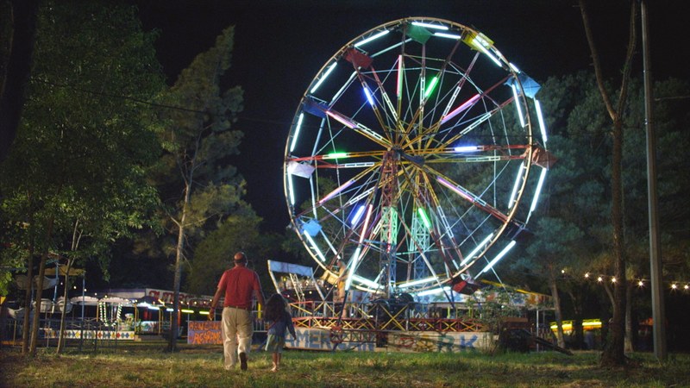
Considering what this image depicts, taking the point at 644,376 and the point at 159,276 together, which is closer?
the point at 644,376

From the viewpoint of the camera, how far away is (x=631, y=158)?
2652cm

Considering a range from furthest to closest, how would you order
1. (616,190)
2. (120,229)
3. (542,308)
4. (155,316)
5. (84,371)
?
(155,316) > (542,308) > (120,229) > (616,190) > (84,371)

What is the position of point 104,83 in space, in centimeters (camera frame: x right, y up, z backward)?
(-470, 217, -1375)

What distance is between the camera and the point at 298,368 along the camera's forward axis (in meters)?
10.5

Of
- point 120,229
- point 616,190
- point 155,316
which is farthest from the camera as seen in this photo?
point 155,316

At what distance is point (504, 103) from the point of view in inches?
923

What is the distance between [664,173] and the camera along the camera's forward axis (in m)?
26.1

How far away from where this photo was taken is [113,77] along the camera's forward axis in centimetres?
1392

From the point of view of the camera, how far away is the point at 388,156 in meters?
23.0

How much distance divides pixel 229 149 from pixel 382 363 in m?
18.0

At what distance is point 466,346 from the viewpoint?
65.3 ft

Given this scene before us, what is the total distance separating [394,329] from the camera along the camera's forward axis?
840 inches

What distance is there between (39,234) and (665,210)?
2188 cm

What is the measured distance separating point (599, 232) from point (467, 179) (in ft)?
22.4

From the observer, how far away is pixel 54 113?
1269 cm

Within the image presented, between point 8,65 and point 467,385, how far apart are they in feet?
19.5

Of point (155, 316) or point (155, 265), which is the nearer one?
point (155, 265)

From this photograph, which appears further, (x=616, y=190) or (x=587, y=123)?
(x=587, y=123)

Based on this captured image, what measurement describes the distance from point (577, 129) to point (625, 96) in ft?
52.1

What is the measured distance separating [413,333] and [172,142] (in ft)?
33.9

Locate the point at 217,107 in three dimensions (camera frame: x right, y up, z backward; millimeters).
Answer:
(-4873, 3320, -26891)

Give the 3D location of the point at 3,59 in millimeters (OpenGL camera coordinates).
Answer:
(-2974, 1166, -6105)
